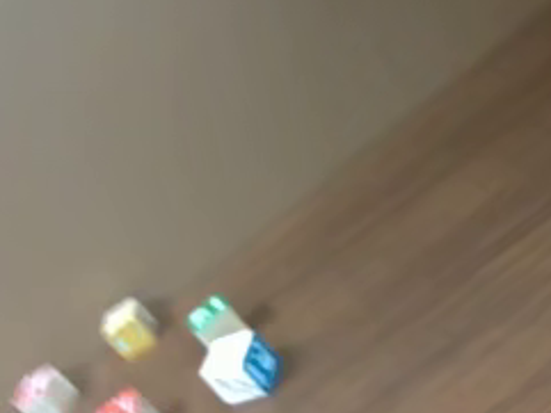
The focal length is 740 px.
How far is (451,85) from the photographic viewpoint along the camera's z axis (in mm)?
651

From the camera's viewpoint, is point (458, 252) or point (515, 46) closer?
point (458, 252)

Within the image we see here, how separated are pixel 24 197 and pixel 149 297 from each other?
0.447 ft

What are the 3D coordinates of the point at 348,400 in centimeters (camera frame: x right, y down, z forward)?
(4.1, 10.5, 41.2)

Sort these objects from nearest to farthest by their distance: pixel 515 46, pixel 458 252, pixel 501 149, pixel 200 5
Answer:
pixel 458 252
pixel 501 149
pixel 200 5
pixel 515 46

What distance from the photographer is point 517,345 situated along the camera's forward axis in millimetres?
364

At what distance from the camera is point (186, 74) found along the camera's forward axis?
1.977ft

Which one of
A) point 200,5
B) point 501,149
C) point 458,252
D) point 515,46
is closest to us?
point 458,252

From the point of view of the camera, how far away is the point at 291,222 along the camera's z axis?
63.5cm

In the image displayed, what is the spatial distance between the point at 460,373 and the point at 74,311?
1.238 ft

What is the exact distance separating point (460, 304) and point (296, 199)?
0.870 ft

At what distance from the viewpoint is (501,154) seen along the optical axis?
50.9 cm

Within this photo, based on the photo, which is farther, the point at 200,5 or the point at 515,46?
the point at 515,46

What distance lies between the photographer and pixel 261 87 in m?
0.620

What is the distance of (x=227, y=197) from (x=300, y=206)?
6.4 centimetres

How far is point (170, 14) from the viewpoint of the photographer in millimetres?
585

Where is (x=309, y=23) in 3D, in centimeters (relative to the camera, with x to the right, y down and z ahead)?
(3.0, -15.4, 61.2)

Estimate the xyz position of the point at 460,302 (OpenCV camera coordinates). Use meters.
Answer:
(0.104, 0.053, 0.416)

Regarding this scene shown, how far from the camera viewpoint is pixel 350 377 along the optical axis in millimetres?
426

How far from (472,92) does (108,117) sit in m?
0.302

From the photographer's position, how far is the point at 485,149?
0.528 m

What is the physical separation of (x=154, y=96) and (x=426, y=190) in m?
0.231

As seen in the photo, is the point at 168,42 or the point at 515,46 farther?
the point at 515,46
